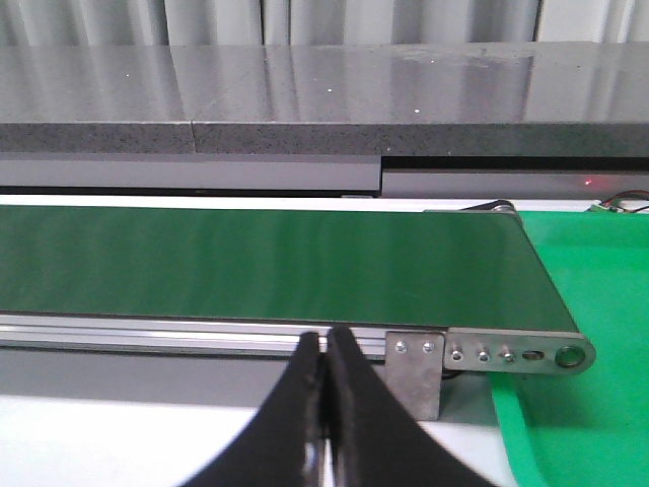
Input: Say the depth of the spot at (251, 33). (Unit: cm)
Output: Around 107.9 cm.
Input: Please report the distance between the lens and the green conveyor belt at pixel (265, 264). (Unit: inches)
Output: I'd estimate 13.6 in.
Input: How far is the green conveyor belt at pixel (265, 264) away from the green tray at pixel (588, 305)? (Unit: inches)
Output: About 10.1 in.
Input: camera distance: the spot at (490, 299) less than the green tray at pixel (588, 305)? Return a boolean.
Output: true
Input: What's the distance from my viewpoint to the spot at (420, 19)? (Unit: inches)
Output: 40.6 in, roughly.
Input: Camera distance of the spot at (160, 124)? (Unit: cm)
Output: It's 56.6 cm away.
